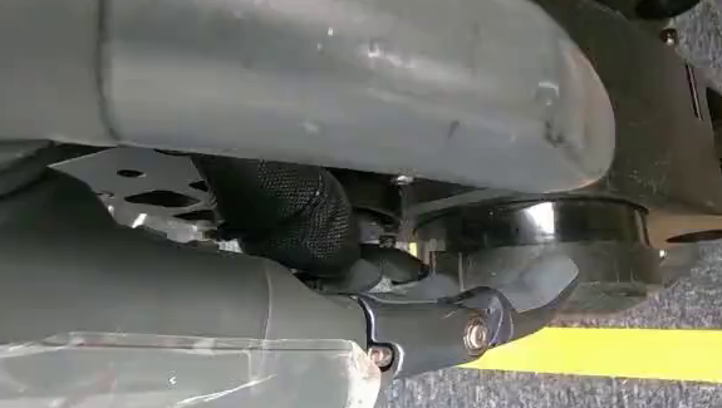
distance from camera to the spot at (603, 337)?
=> 679 mm
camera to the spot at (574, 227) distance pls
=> 207 mm
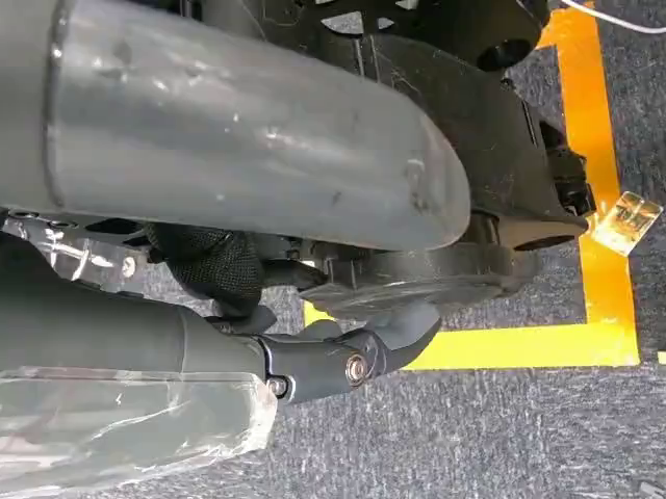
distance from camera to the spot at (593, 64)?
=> 728 mm
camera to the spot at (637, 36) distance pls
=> 712 mm
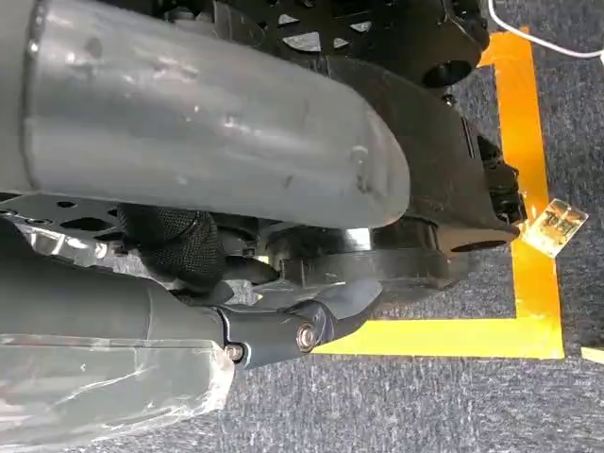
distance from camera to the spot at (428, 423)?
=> 685 mm
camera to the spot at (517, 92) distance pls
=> 753 mm
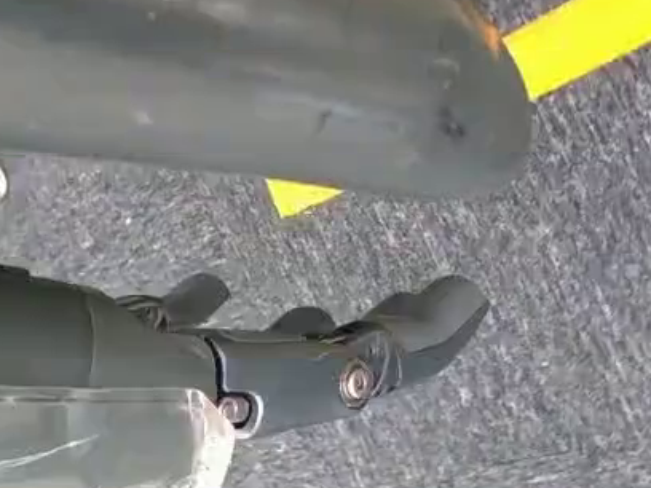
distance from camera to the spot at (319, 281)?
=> 745 mm
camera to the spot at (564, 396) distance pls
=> 633 mm
